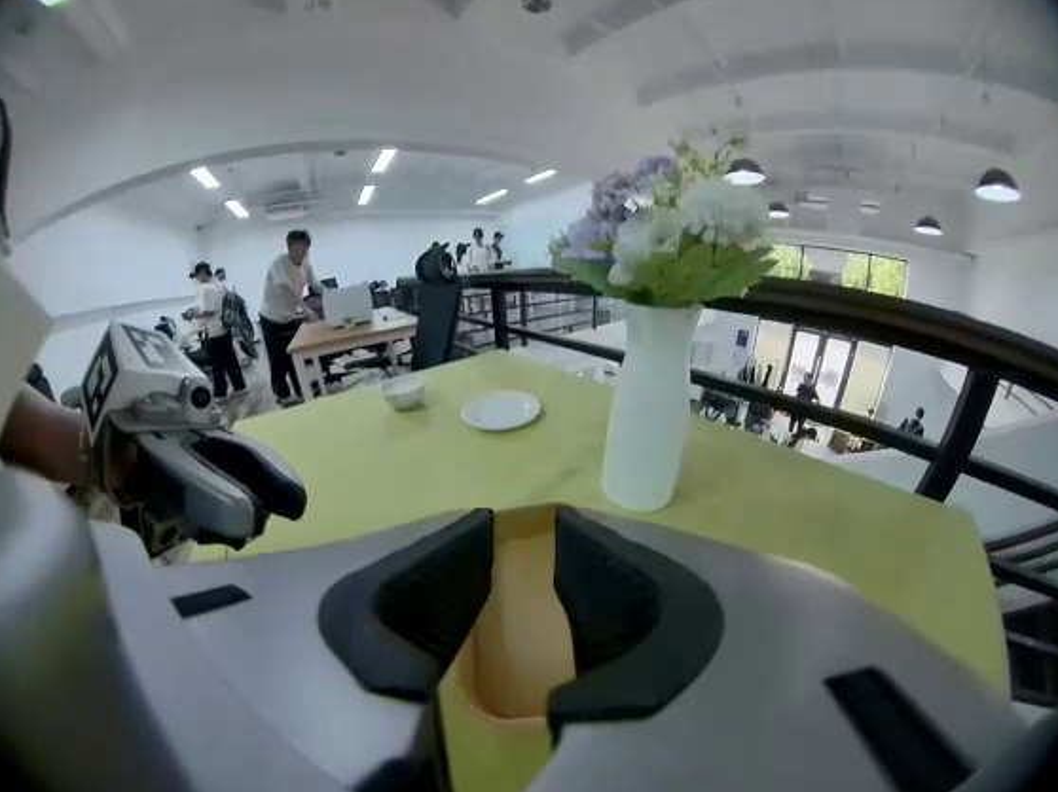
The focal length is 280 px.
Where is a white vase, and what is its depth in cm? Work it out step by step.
Pixel: (647, 427)
Edges: (614, 400), (687, 411)
Span in the image = sqrt((687 - 614)^2 + (411 - 400)^2) = 74 px
Physical span: about 7.7 cm
Distance from the camera = focal length * physical span / span in the image = 280 * 7.7 / 74 = 29.1 cm
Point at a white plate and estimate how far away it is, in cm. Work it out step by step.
Pixel: (495, 410)
Edges: (461, 411), (539, 411)
Span in the image = 539 - 461 = 78 px
Physical span: about 15.3 cm
Distance from the camera = focal length * physical span / span in the image = 280 * 15.3 / 78 = 54.9 cm
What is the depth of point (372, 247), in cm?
435.1
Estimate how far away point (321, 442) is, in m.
0.459
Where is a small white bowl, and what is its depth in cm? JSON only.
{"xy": [406, 393], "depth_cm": 56.1}
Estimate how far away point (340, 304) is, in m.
1.616
